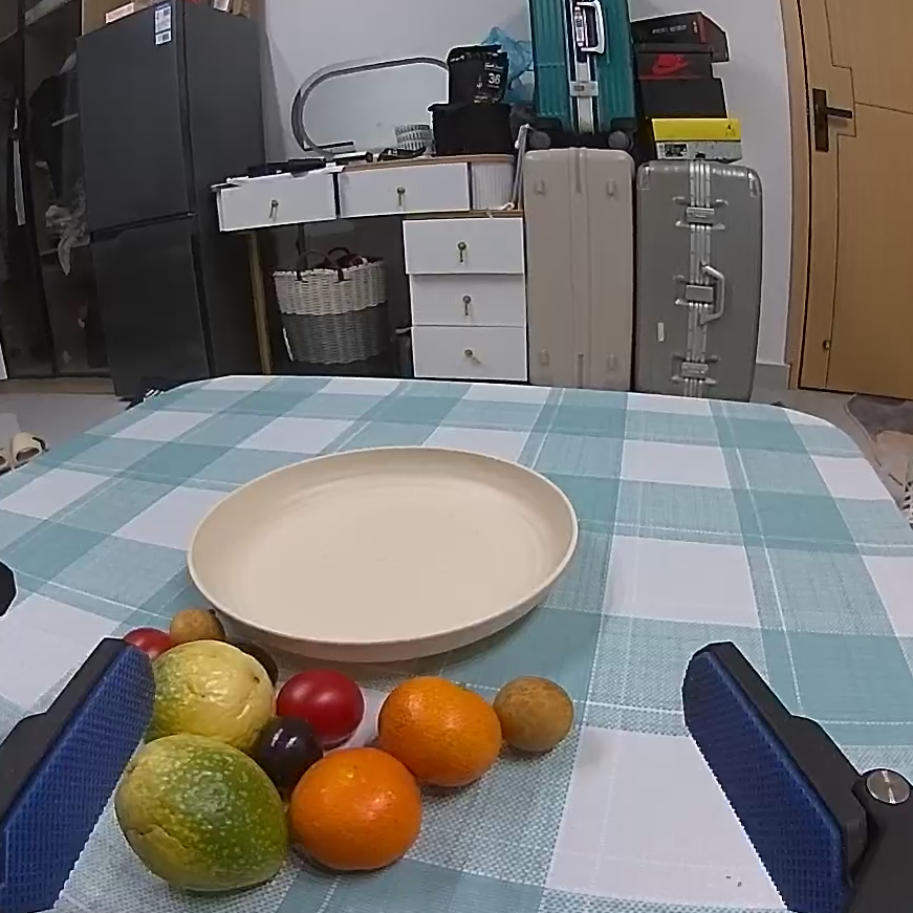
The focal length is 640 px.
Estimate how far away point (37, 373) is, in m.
3.323
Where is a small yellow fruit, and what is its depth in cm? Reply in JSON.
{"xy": [537, 714], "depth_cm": 20.6}
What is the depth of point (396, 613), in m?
0.296
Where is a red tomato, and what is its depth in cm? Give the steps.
Location: (327, 699)
Opposite edges: (289, 679), (357, 726)
Size in the image = sqrt((357 - 289)^2 + (726 - 679)^2) = 83 px
Physical size: about 2.9 cm
Distance from the camera = focal length * physical size / size in the image = 640 * 2.9 / 83 = 22.4 cm
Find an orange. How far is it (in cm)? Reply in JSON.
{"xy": [356, 812], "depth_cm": 16.1}
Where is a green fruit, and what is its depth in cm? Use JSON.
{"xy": [199, 812], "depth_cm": 14.6}
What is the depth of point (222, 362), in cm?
266.3
